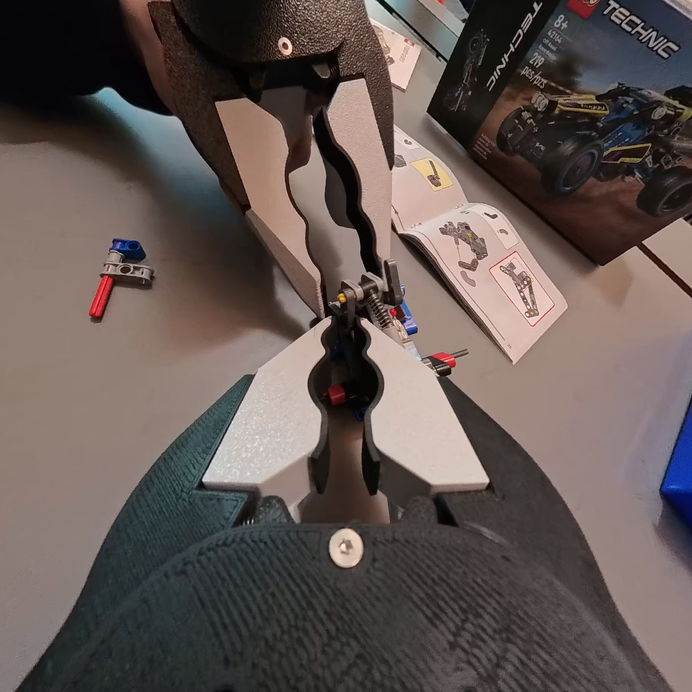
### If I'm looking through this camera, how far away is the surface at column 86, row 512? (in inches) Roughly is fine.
5

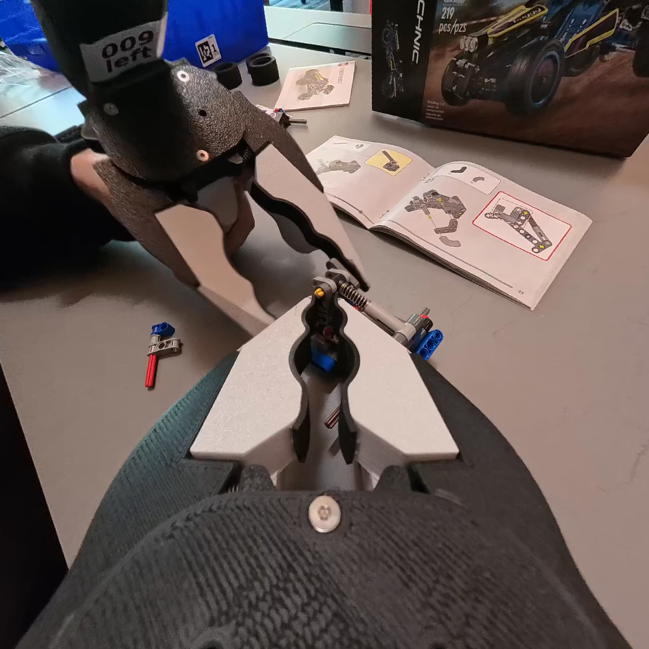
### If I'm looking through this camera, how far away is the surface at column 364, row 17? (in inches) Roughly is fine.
21

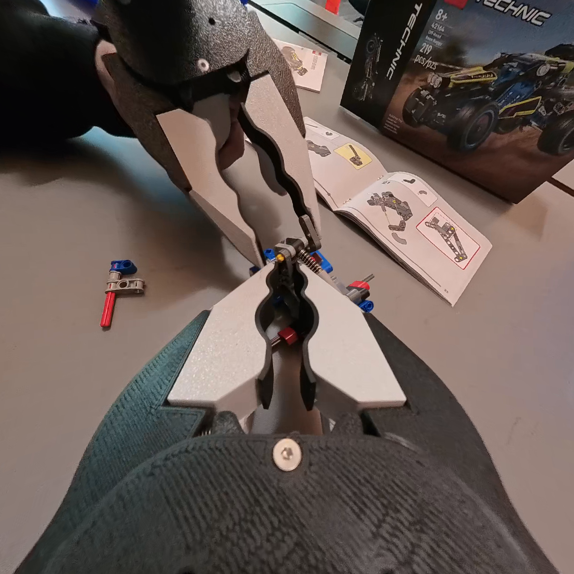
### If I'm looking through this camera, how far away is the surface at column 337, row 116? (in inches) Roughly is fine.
13

